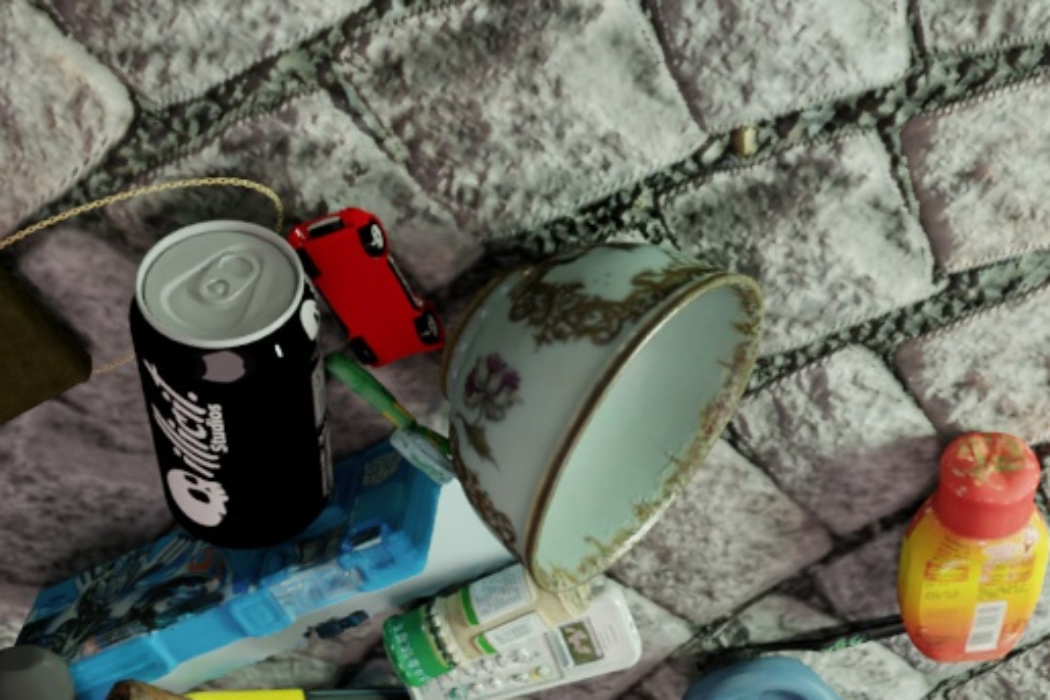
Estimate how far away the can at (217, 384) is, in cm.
83.4
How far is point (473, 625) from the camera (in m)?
0.968
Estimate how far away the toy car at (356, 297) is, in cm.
83.3
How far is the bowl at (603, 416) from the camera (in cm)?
82.0
